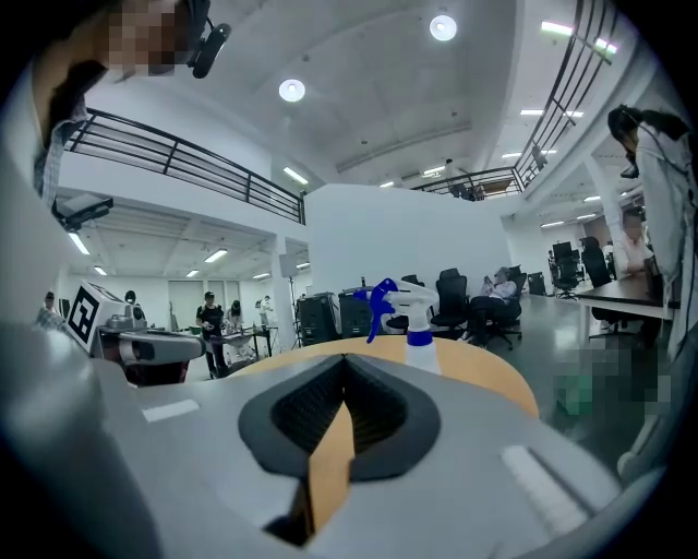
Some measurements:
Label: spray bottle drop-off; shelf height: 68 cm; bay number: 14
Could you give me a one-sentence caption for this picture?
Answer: A gripper faces a round table in a bright, white-walled workspace with people and office chairs in the background.
Find out if the spray bottle seen at (420, 333) is farther than 0.48 metres from the camera
Answer: No
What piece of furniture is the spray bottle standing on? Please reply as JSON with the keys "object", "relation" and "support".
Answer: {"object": "spray bottle", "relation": "on", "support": "round table"}
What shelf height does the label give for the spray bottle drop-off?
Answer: 68 cm
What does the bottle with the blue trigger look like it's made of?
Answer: Plastic
Estimate the distance that separates the surface at (488, 294) and the spray bottle seen at (420, 333). Report lengths in metres.
Answer: 2.14 metres
